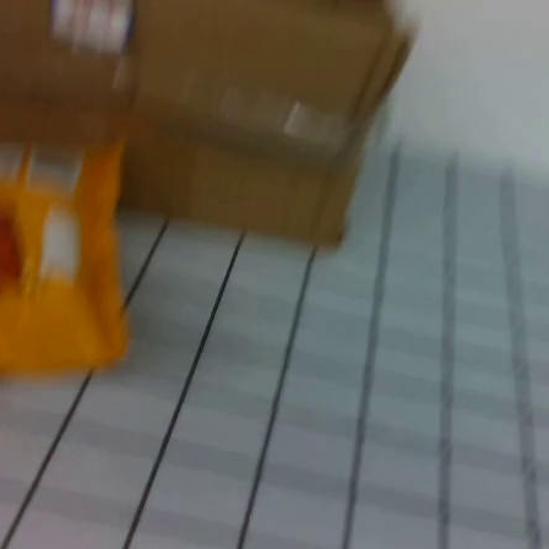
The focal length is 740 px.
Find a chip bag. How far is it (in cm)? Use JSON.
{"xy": [44, 282], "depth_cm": 31.1}
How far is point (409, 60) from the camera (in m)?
0.565
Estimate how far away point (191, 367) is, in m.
0.400
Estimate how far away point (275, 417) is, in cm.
39.1
